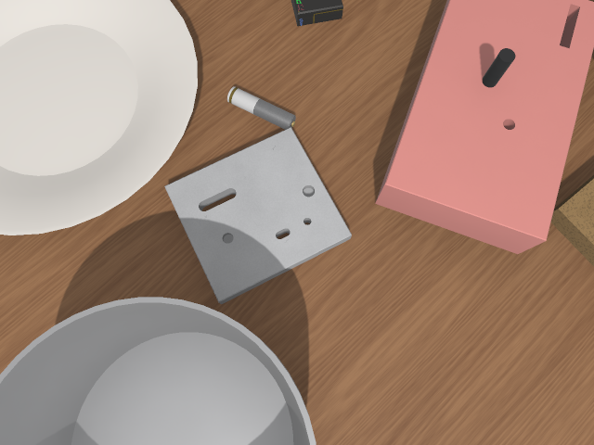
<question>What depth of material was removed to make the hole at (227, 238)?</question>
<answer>about 4 mm</answer>
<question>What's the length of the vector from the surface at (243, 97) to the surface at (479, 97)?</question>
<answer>about 139 mm</answer>
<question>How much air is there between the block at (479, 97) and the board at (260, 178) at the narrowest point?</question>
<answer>about 24 mm</answer>
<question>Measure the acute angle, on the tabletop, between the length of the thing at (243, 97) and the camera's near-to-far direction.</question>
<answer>about 61 deg</answer>
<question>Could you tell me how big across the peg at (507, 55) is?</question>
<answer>about 8 mm</answer>
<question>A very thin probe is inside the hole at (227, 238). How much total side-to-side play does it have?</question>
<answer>about 6 mm</answer>
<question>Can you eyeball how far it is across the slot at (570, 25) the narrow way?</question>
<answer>about 6 mm</answer>
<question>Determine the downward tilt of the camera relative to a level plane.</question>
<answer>about 74 deg</answer>
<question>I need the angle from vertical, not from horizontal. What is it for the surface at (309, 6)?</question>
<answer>about 88 deg</answer>
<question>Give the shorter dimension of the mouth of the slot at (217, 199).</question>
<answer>about 7 mm</answer>
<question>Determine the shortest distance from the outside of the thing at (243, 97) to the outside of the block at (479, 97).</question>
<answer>about 63 mm</answer>
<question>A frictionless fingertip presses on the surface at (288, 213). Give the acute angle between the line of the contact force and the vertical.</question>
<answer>about 0 deg</answer>
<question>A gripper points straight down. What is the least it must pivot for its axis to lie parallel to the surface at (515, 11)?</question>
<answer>about 90 deg</answer>
